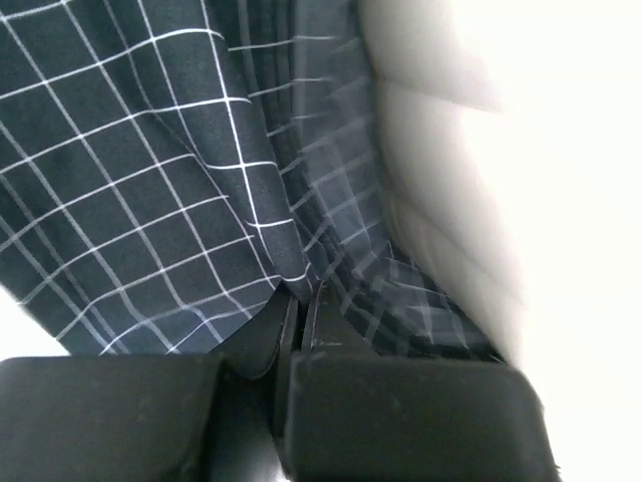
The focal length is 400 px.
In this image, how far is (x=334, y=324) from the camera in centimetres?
9.8

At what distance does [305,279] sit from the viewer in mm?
130

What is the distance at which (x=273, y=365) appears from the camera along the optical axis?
73mm

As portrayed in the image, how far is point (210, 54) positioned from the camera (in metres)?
0.119

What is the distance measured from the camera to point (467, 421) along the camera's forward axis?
0.103 ft

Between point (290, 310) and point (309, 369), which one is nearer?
point (309, 369)

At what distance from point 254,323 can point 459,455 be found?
74 mm

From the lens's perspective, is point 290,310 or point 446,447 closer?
point 446,447

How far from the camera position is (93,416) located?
3.2 centimetres

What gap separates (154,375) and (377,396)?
0.019 m

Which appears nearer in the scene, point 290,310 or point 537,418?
point 537,418

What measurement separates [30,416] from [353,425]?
1.03 inches

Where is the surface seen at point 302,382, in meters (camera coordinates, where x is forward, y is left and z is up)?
(0.033, 0.002, -0.012)

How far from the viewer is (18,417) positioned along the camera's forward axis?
3.2 centimetres

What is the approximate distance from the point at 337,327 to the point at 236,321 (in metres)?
0.079

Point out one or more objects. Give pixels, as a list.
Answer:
- pillow [451,201]
- pillowcase [121,181]

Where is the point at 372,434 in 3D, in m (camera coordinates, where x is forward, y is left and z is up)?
(0.031, -0.004, -0.015)

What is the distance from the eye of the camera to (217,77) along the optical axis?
0.398 feet
